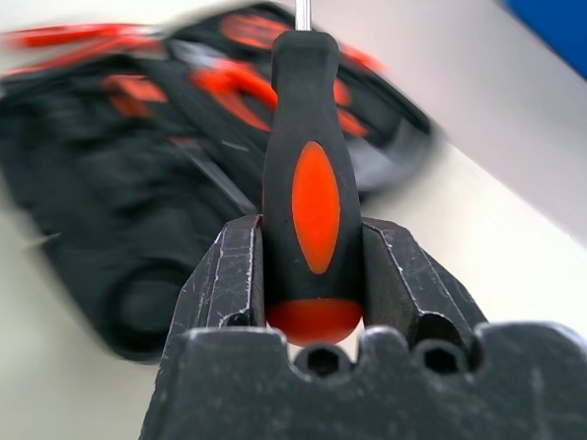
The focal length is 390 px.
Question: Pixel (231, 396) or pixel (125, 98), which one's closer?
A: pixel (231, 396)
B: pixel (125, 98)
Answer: A

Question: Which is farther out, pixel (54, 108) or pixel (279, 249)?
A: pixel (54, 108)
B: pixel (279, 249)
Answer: A

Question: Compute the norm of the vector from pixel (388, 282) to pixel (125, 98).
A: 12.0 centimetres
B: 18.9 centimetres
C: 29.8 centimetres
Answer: C

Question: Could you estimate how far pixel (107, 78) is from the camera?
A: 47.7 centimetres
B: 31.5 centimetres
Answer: B

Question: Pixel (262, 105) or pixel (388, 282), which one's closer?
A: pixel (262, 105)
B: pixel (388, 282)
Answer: B

